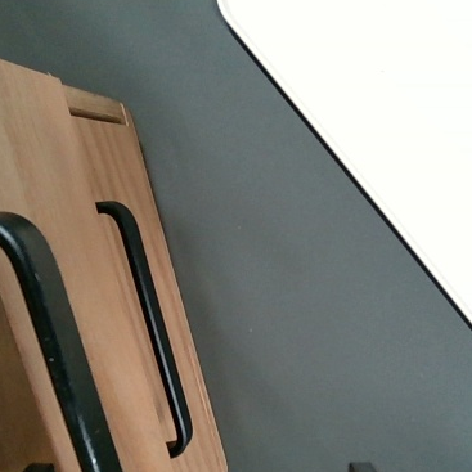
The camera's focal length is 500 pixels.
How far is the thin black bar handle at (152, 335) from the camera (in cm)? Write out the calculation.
Real size ≈ 16.2 cm
Edge pixels: (112, 200), (186, 448)
Size in the image = √((186 − 112)² + (448 − 200)²) = 259 px
Distance = focal length × real size ÷ size in the image = 500 × 16.2 ÷ 259 = 31.3 cm
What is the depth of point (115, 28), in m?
0.390
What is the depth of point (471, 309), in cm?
37.9
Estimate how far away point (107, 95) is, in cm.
40.5
